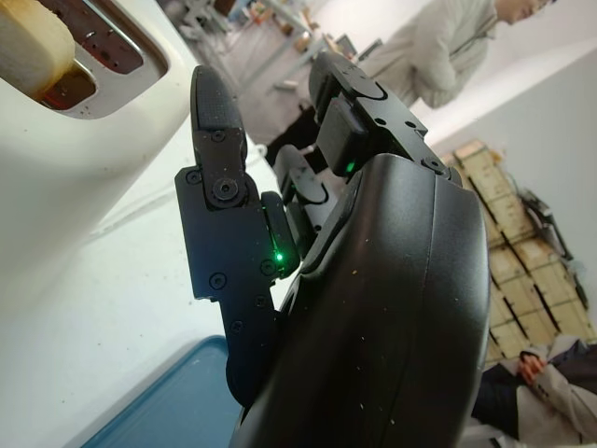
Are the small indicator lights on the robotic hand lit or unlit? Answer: The small indicator lights on the robotic hand are lit.
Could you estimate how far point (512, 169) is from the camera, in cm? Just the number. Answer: 249.8
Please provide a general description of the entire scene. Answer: A black robotic hand extends over a white surface, with a white toaster containing a piece of bread at the upper left. The background is tilted and shows people and a stack of brown boxes in an indoor workspace.
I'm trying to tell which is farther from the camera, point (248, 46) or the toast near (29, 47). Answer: point (248, 46)
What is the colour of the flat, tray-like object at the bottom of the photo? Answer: Blue
